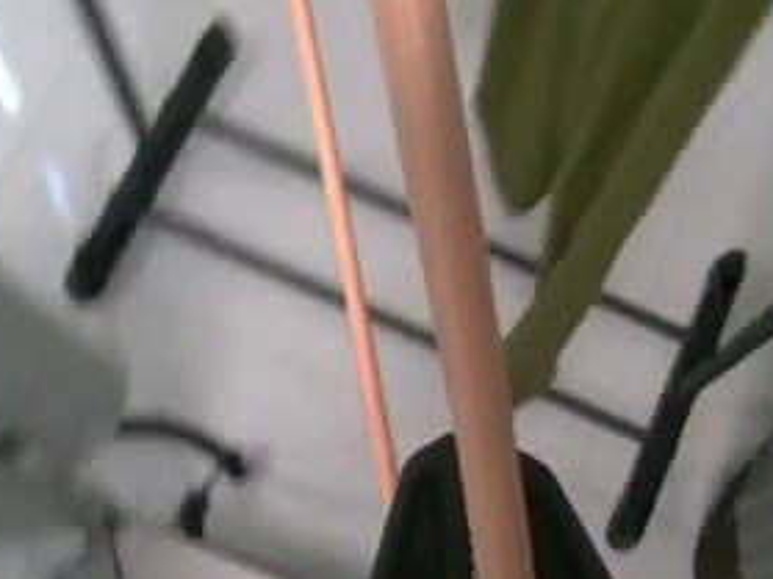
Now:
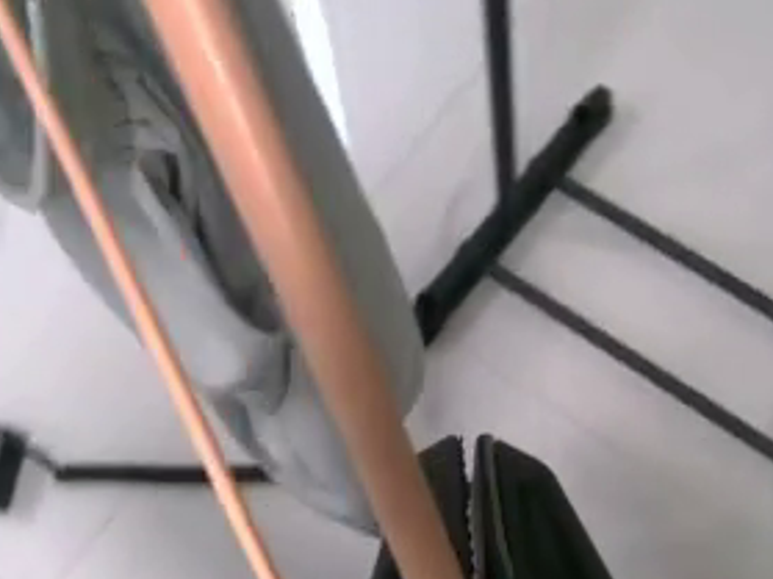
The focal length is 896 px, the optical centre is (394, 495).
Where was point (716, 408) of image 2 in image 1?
[377, 312]
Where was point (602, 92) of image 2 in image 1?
[219, 24]
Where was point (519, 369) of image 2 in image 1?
[192, 306]
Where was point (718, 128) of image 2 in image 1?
[337, 50]
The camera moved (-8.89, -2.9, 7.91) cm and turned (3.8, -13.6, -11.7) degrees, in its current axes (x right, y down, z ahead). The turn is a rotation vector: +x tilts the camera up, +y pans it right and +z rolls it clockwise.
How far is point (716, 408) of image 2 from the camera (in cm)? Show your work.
Same point in image 1: (377, 312)
Lens distortion: small
Corrected for the turn = (377, 312) rotated by (-3.8, 13.6, 11.7) degrees = (623, 391)
Disparity in x = 623 - 716 = -93 px
Pixels from centre = 623 - 394 = 229 px
Depth = (focal length × move right - pixels from centre × move ahead) / disparity = (896 × (-8.89) - 229 × 7.91) / (-93) = (-7965.44 - 1811.39) / (-93) = -9776.83 / (-93) = 105.1 cm
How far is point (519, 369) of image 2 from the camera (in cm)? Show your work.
Same point in image 1: (192, 306)
Lens distortion: small
Corrected for the turn = (192, 306) rotated by (-3.8, 13.6, 11.7) degrees = (443, 356)
Disparity in x = 443 - 519 = -76 px
Pixels from centre = 443 - 394 = 49 px
Depth = (focal length × move right - pixels from centre × move ahead) / disparity = (896 × (-8.89) - 49 × 7.91) / (-76) = (-7965.44 - 387.59) / (-76) = -8353.03 / (-76) = 109.9 cm
